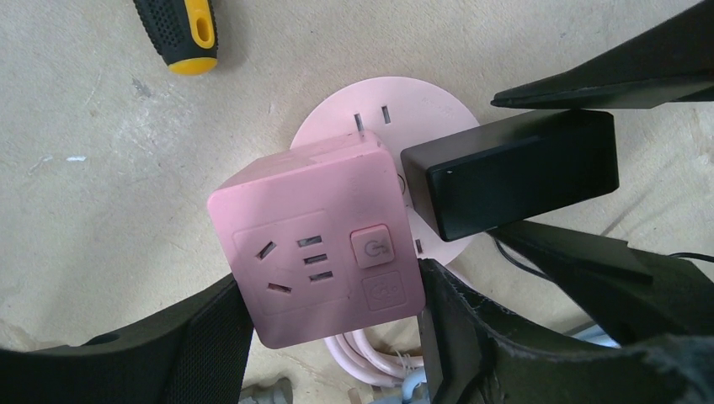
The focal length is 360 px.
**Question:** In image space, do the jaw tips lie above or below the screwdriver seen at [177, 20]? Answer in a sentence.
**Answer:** In the photo, the jaw tips are below the screwdriver seen at [177, 20].

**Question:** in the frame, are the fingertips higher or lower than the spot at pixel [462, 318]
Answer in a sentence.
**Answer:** In the frame, the fingertips appear higher than the spot at pixel [462, 318].

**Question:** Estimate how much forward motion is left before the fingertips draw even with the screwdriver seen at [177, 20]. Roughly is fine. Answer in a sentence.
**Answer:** The axial distance from the jaws to the screwdriver seen at [177, 20] is 7 cm.

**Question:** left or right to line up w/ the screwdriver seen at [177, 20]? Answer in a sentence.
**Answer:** To line up with the screwdriver seen at [177, 20], the gripper must shift left.

